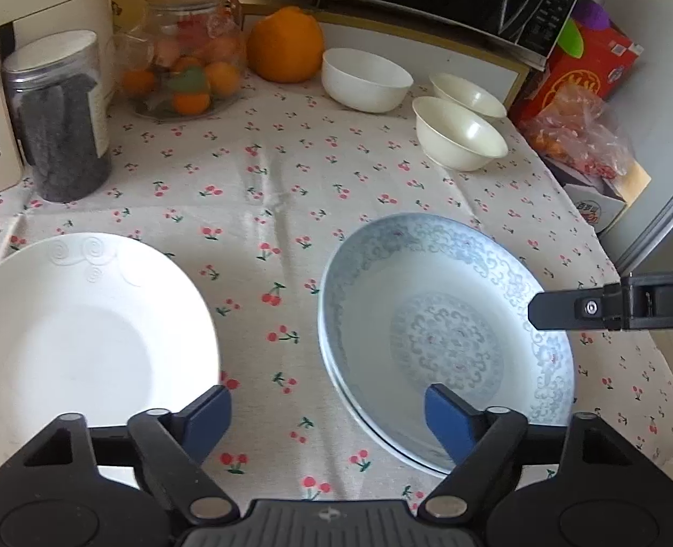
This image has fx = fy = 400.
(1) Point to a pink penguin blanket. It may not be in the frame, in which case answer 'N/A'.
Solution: N/A
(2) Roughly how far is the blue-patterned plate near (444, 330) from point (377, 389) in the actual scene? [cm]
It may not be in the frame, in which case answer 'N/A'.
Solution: About 6.4 cm.
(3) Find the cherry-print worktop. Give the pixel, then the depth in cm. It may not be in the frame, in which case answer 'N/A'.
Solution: (246, 191), 30.1 cm
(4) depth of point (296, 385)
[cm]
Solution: About 21.4 cm.
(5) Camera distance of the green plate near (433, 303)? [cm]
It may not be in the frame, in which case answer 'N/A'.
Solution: N/A
